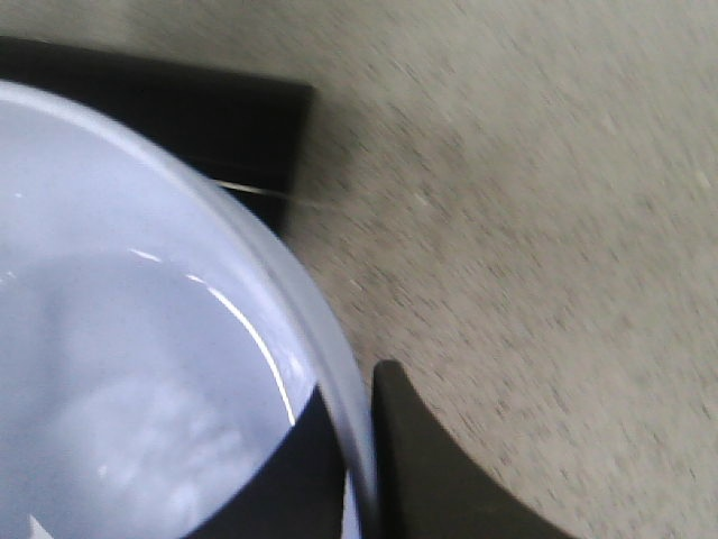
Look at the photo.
Can you tell me which is farther away, the spot at (634, 309) or the spot at (384, 76)?
The spot at (384, 76)
Checking: how far is the spot at (609, 266) from my camera right now?
28.1 cm
Tell me the distance between the camera and the spot at (498, 425).
26.6 cm
How far does the camera sit from the spot at (530, 203)?
29.4 cm
Tell me the distance between the camera and the spot at (664, 120).
29.4 cm
